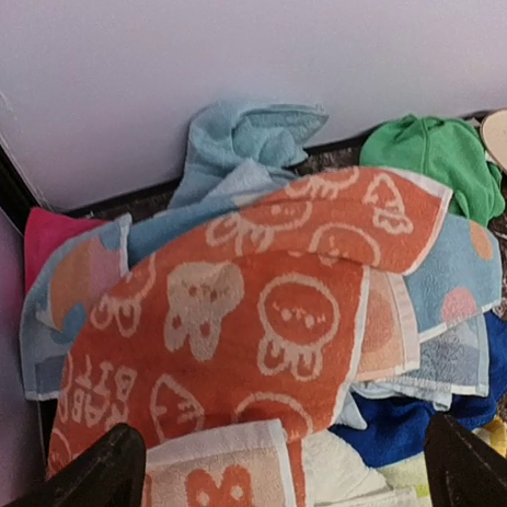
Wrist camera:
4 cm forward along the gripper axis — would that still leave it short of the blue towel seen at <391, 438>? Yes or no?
yes
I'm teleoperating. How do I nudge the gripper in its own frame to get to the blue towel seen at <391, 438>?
right by 7.5 cm; down by 12.2 cm; forward by 8.9 cm
